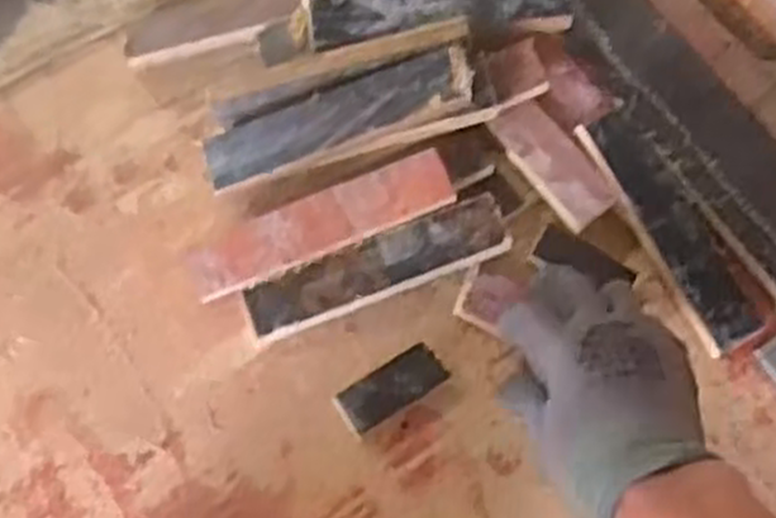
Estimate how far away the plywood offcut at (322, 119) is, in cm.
60.8
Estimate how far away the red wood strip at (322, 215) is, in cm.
59.6
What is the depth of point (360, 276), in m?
0.590
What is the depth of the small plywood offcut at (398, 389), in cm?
57.3
